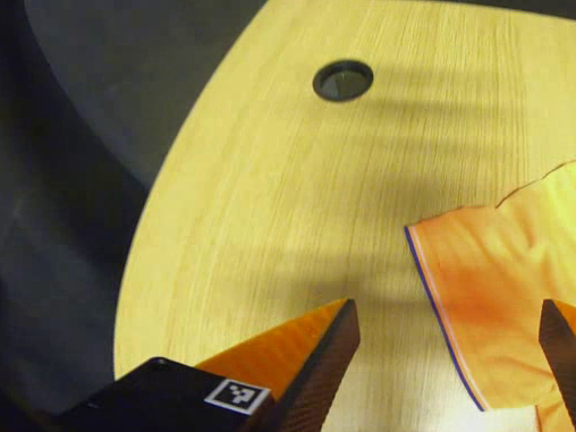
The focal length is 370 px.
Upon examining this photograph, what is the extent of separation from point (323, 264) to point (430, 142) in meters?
0.14

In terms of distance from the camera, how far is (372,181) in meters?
0.27

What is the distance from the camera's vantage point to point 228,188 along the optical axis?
1.014ft

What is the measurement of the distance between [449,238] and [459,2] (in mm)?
306

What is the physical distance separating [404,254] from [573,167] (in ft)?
0.48

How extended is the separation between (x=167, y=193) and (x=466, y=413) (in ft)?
1.00

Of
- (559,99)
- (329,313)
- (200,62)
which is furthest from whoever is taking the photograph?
(200,62)

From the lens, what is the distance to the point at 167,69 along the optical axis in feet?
1.55

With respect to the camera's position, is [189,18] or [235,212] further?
[189,18]

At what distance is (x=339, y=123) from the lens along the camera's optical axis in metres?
0.30

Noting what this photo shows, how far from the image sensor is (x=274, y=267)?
270 mm

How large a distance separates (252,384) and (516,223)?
7.95 inches

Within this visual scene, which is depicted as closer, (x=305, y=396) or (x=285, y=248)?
(x=305, y=396)

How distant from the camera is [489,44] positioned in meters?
0.28

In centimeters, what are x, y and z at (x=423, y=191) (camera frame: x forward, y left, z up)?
(25.0, -9.8, 2.0)

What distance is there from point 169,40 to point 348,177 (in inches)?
13.79

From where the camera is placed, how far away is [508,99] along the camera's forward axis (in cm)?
25.0

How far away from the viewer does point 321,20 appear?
0.36 m

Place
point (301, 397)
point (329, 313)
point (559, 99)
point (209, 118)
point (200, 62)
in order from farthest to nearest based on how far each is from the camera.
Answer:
point (200, 62) > point (209, 118) > point (559, 99) > point (329, 313) > point (301, 397)

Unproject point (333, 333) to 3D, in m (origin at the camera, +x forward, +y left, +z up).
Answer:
(0.134, -0.014, -0.051)

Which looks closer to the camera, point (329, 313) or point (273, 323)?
point (329, 313)

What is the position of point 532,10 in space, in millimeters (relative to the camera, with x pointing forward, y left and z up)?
(265, -245, 255)

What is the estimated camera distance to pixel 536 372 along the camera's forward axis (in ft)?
0.55
